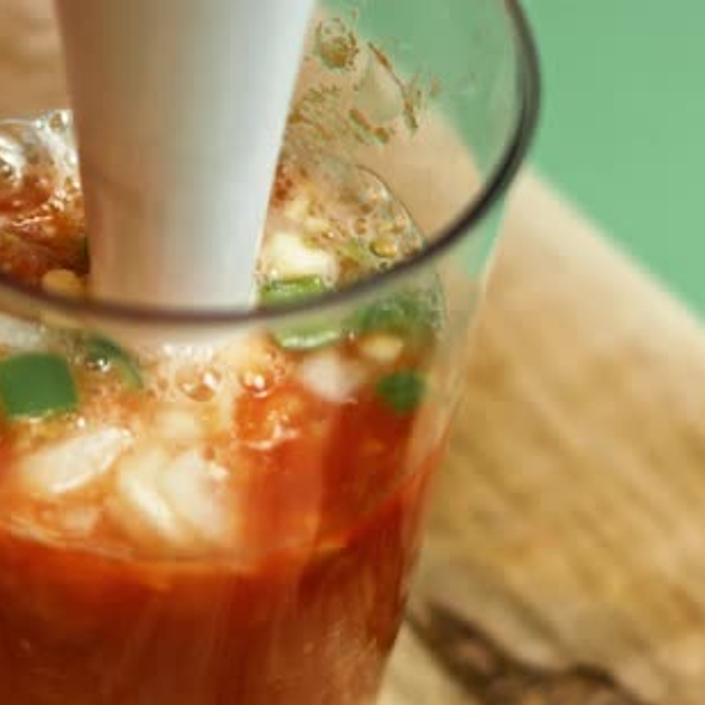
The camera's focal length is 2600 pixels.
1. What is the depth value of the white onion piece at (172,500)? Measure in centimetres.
The depth is 37.8 cm.
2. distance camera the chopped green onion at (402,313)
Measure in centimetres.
The depth is 37.2 cm.
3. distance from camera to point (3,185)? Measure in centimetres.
Roughly 42.5 cm.
